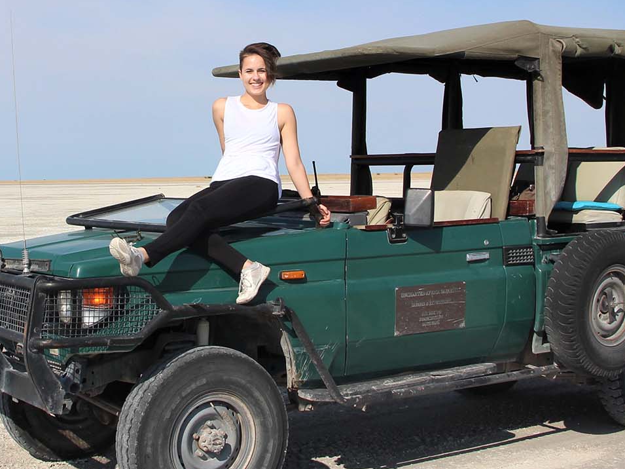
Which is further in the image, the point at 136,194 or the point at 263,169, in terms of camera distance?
the point at 136,194

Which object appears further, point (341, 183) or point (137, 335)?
point (341, 183)

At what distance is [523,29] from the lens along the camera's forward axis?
21.1 feet

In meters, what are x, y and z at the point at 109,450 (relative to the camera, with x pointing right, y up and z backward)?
(-1.31, -1.39, -6.48)

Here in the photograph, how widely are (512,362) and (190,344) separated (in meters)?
2.33

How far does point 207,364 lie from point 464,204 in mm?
2306

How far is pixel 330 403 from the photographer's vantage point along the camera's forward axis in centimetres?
585

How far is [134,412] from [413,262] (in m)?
1.97

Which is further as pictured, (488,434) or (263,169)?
(488,434)

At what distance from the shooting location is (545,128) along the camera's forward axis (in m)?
6.54

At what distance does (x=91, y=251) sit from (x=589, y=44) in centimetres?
362

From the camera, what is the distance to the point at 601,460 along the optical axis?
645cm

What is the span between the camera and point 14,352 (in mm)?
4993

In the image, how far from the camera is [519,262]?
6509 mm

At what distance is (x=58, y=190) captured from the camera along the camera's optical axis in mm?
62374

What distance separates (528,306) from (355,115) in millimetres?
2511

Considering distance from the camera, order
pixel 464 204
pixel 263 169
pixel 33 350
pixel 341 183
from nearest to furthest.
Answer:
pixel 33 350 → pixel 263 169 → pixel 464 204 → pixel 341 183

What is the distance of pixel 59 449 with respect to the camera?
6240 millimetres

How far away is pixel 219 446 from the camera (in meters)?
5.13

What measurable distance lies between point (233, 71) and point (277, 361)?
9.32 ft

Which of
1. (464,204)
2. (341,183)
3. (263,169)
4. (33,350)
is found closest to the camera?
(33,350)

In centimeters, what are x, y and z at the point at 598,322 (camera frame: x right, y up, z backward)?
(183, -56, -662)

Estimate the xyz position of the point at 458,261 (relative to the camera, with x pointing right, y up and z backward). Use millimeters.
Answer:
(886, -161, -6197)
